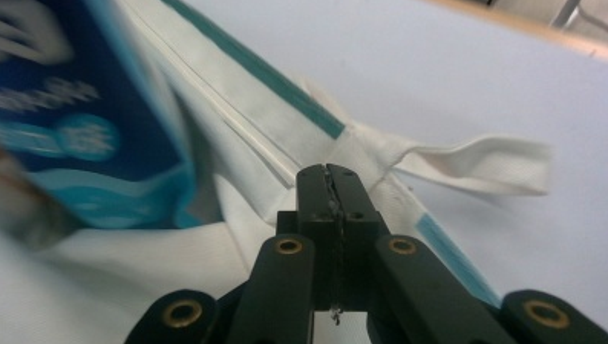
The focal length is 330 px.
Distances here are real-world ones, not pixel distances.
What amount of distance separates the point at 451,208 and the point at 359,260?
0.137 m

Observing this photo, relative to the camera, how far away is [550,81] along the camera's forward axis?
25.9 cm

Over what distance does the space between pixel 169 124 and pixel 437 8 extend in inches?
12.39

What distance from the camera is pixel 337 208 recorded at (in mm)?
87

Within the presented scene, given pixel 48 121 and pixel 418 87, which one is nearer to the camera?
pixel 48 121

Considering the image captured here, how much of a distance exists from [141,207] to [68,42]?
0.069m

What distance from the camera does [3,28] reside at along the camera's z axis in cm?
7.5

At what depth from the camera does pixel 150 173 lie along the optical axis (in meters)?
0.117

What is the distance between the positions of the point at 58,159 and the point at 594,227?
0.846ft

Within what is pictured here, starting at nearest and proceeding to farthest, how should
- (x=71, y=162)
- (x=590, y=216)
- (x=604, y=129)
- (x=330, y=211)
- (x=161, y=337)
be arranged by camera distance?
(x=161, y=337)
(x=330, y=211)
(x=71, y=162)
(x=590, y=216)
(x=604, y=129)

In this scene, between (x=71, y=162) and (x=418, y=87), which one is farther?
(x=418, y=87)

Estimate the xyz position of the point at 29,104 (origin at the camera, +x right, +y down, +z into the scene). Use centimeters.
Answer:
(-7.6, -1.9, 9.0)

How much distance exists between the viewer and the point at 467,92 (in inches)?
10.03

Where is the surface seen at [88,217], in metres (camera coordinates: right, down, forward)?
(-0.083, 0.018, 0.126)

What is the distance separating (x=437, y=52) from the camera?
0.284 m

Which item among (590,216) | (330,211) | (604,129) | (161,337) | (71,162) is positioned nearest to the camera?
(161,337)

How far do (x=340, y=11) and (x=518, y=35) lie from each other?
160mm

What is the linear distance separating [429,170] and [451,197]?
0.075 ft

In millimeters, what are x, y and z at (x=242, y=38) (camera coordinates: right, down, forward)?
(-56, -122, 303)

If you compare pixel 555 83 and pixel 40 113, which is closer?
pixel 40 113

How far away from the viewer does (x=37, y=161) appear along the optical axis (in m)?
0.109

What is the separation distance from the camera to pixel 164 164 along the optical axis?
116 millimetres

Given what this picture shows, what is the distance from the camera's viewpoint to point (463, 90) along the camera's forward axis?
0.256 meters
